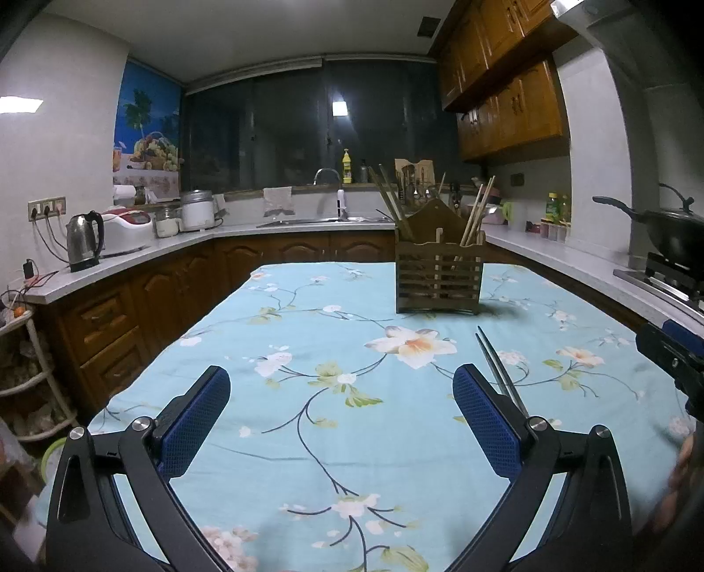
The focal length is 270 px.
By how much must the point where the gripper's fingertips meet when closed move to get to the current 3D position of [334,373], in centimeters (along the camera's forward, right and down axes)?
(15.5, -0.5, 5.7)

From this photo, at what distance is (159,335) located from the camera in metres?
1.028

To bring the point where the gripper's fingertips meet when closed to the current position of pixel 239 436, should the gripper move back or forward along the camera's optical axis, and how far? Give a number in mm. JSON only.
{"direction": "forward", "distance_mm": 63}

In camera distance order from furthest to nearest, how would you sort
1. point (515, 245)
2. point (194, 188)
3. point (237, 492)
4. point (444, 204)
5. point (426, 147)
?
point (194, 188), point (426, 147), point (515, 245), point (444, 204), point (237, 492)

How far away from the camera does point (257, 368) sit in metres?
0.294

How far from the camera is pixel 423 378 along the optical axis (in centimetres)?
26.9

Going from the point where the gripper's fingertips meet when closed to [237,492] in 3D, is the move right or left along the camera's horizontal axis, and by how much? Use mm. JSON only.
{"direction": "left", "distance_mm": 70}

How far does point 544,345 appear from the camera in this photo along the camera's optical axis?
0.969ft

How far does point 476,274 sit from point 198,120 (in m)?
2.644

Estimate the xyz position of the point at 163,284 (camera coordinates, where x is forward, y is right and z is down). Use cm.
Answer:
(106.8, -81.3, -2.4)

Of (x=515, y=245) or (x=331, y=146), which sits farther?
(x=331, y=146)

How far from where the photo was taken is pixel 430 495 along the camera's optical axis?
136mm

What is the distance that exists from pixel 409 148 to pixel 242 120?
1.446m

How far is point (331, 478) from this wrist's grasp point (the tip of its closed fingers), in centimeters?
10.3

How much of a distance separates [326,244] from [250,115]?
1516mm

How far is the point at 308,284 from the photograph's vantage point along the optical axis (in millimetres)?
595

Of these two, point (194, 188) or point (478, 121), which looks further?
point (194, 188)

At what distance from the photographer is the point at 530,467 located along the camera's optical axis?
0.044m

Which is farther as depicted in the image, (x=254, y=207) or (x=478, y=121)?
(x=254, y=207)

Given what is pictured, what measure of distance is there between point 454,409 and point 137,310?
1148 mm

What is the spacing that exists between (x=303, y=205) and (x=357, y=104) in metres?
0.973

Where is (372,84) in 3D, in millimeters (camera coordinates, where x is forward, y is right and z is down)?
(1776, 275, -1704)

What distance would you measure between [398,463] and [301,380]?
5.47 inches

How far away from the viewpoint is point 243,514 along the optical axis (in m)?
0.123

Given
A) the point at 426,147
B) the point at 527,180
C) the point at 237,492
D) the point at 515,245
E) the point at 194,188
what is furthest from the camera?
the point at 194,188

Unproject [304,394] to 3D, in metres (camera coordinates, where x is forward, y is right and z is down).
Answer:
(0.252, -0.034, 0.104)

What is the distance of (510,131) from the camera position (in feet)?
3.434
